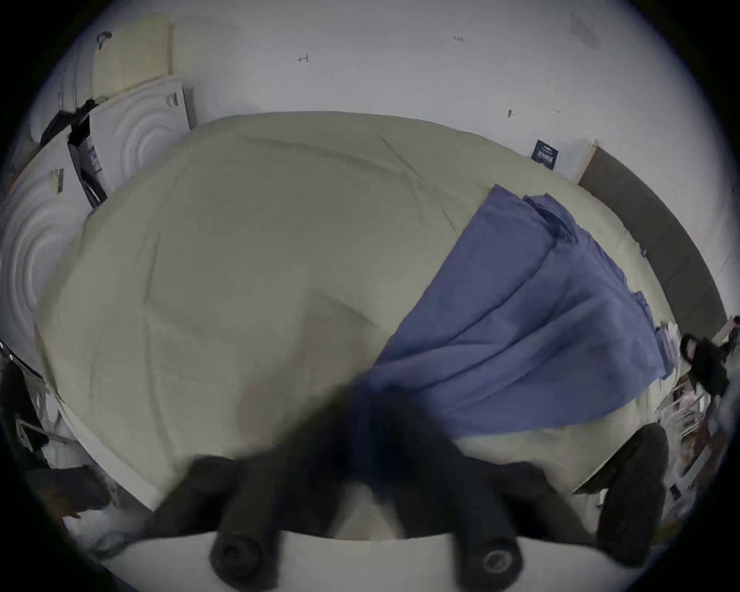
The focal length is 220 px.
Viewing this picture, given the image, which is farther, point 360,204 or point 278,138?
point 278,138

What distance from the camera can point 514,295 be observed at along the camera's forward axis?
0.556ft

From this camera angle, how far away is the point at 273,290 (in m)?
0.158

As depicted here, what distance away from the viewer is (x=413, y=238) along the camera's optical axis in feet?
0.671

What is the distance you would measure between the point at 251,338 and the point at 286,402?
0.051m

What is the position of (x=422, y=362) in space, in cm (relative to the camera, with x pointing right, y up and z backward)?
(3.2, -4.1, -12.9)

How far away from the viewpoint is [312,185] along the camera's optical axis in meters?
0.245

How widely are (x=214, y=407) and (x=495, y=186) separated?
1.496 ft

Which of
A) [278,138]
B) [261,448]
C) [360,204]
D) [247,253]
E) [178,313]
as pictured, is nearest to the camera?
[261,448]

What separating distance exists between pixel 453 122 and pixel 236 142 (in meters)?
0.917

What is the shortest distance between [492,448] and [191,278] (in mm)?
283

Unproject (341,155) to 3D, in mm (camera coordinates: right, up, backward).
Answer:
(-48, 237, -316)

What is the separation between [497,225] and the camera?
239 millimetres

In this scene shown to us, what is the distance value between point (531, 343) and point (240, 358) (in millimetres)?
217

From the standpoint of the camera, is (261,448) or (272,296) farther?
(272,296)

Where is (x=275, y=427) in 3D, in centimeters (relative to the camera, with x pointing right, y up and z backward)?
(-5.6, -7.7, -10.8)

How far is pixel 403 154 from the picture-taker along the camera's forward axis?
35.4 centimetres

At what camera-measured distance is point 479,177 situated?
0.351m

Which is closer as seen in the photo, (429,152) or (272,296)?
(272,296)

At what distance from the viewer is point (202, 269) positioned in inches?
6.36

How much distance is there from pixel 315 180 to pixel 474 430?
312 mm

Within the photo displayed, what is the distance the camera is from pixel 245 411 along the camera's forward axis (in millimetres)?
109

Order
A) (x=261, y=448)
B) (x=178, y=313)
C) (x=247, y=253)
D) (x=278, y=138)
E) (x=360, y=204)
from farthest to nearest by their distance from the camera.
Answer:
(x=278, y=138)
(x=360, y=204)
(x=247, y=253)
(x=178, y=313)
(x=261, y=448)
